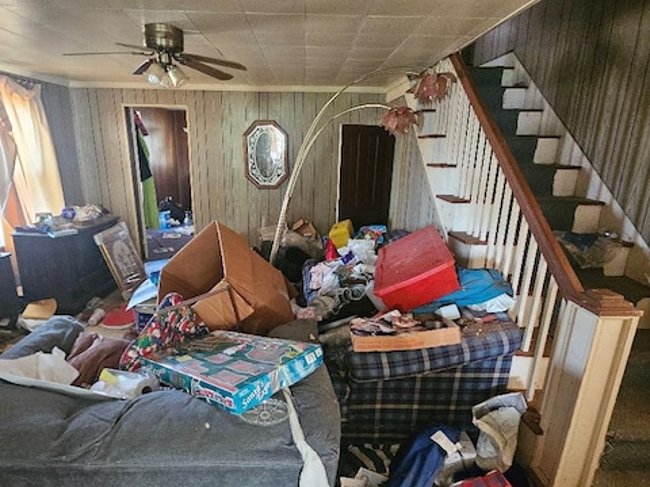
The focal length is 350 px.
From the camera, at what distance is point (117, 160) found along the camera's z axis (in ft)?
12.7

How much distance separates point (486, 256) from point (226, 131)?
3.13 metres

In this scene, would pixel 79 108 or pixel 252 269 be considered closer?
pixel 252 269

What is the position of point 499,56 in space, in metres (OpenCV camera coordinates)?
(1.58, -1.72, 3.32)

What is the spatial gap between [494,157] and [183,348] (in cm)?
177

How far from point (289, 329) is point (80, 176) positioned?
12.1 feet

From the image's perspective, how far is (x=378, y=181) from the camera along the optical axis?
4021 mm

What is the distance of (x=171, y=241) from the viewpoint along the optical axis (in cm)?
526

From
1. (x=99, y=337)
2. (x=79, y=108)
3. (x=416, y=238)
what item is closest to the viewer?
(x=99, y=337)

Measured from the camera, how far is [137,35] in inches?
79.5

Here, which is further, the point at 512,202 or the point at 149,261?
the point at 149,261

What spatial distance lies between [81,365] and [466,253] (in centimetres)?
204

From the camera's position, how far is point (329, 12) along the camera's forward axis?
1665 mm

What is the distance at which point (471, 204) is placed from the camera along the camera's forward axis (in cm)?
220

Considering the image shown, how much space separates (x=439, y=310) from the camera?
193 cm

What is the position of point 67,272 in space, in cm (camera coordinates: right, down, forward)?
(-234, 26, 301)

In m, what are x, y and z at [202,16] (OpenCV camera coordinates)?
(-0.61, -1.12, 1.69)

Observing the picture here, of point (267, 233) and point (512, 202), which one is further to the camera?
point (267, 233)

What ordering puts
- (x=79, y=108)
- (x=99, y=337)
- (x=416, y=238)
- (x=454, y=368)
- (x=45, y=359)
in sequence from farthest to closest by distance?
(x=79, y=108), (x=416, y=238), (x=454, y=368), (x=99, y=337), (x=45, y=359)

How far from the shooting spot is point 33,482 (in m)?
0.84

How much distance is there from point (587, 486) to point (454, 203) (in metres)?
1.47

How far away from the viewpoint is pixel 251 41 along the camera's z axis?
2.15 metres

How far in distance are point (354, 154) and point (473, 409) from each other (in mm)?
2957
